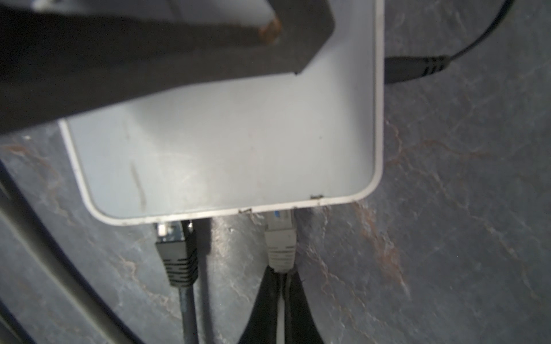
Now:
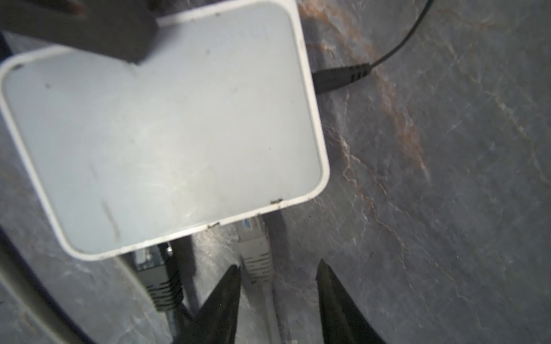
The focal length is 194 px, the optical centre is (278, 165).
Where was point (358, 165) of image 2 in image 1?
[336, 281]
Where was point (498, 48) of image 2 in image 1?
[490, 176]
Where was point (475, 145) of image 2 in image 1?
[460, 265]
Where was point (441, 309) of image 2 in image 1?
out of view
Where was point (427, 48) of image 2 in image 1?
[411, 178]
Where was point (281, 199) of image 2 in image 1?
moved
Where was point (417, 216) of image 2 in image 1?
[396, 325]
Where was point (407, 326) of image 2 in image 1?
out of view
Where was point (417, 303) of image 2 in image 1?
out of view
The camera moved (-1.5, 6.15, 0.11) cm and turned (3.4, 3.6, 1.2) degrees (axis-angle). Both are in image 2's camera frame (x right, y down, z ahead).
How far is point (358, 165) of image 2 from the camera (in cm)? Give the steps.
In image 1: (336, 281)
Lens distortion: small, but non-square pixels can throw off triangulation
Depth by eye ≈ 9.7 cm
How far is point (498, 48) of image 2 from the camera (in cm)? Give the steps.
In image 1: (490, 176)
Lens distortion: small, but non-square pixels can throw off triangulation
Depth by eye ≈ 9.4 cm
